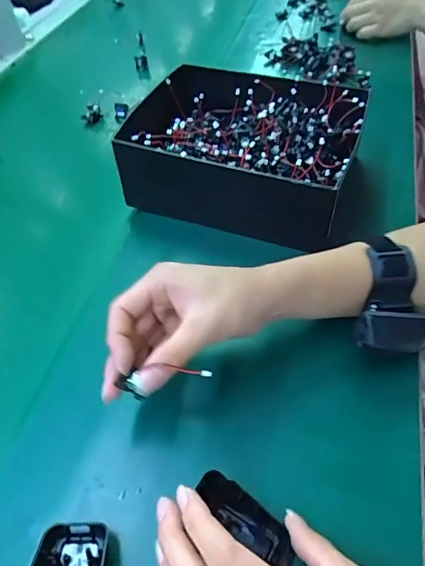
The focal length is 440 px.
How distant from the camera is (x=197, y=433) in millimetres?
342

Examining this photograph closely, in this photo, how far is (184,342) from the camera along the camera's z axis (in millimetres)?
300

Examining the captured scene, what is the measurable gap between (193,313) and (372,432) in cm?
17.2

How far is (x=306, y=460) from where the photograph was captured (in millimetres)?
334

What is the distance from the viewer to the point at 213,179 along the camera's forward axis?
43.0 centimetres

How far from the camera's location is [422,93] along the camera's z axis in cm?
84.7

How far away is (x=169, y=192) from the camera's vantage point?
1.523 feet

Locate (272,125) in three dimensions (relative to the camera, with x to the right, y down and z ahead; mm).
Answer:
(64, -170, 477)

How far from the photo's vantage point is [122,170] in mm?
472

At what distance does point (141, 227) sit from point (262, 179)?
19.0 cm

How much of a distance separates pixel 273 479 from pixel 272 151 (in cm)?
31.9

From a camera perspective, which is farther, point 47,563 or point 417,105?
point 417,105

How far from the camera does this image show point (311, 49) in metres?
0.73

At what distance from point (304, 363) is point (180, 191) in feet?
0.70

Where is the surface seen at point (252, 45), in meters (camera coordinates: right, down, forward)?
(0.070, -0.418, 0.776)

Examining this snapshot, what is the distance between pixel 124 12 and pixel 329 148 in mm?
979

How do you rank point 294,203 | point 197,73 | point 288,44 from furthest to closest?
point 288,44, point 197,73, point 294,203

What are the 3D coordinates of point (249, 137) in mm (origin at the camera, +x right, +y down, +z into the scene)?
(39, -152, 459)

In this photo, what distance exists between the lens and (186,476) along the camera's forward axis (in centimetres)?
32.4

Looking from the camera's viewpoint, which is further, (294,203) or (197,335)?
(294,203)

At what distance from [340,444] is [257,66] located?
65.3 cm

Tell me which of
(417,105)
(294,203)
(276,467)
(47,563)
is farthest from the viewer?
(417,105)

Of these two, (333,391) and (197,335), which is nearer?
(197,335)
